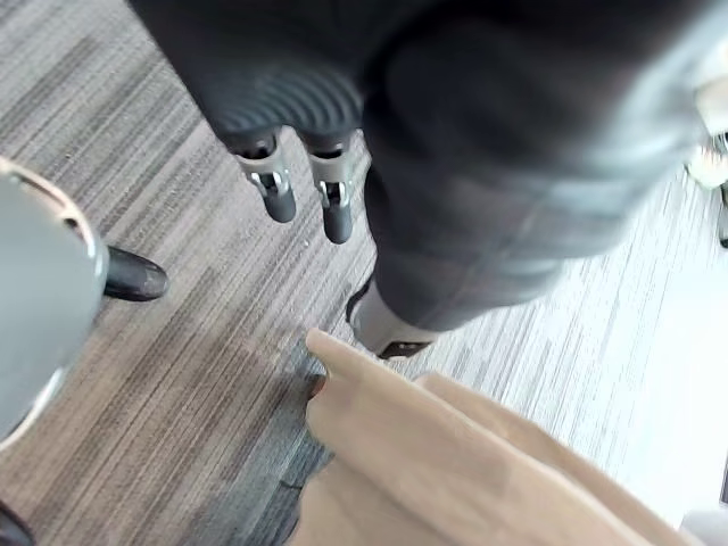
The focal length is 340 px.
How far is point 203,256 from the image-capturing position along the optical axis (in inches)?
21.57

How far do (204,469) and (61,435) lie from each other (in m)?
0.190

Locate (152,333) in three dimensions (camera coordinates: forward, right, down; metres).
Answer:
(0.508, -0.324, 0.074)

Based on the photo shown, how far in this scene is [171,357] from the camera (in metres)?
0.517

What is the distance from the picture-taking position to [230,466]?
0.548 m

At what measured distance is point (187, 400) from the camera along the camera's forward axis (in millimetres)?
524

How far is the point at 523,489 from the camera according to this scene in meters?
0.257

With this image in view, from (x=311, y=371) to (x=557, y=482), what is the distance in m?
0.447

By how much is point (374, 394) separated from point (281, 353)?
249mm

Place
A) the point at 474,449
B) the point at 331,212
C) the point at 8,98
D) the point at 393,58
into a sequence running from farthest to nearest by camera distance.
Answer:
the point at 8,98 → the point at 474,449 → the point at 331,212 → the point at 393,58

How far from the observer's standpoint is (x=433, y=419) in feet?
1.113

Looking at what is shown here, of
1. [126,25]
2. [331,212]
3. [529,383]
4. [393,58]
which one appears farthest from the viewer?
[529,383]

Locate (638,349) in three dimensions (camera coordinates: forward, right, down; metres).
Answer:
(1.264, 0.979, 0.244)

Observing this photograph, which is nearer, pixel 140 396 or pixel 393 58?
pixel 393 58

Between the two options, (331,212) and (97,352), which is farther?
(97,352)

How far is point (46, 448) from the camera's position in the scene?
0.440 meters

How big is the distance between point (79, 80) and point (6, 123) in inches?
4.30

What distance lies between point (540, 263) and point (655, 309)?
66.32 inches

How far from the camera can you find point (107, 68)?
49.8cm

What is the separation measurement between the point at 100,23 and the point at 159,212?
0.931ft

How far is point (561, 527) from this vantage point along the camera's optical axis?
0.767ft

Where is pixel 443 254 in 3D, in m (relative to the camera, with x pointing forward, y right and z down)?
(0.071, 0.015, -0.006)

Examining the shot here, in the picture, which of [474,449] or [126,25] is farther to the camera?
[126,25]
